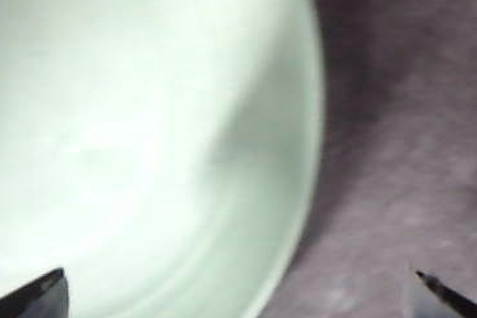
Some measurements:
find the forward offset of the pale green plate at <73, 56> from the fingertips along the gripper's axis 5.1 centimetres
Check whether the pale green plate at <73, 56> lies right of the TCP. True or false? False
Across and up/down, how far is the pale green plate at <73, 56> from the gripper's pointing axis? Left 4.9 centimetres and up 4.3 centimetres
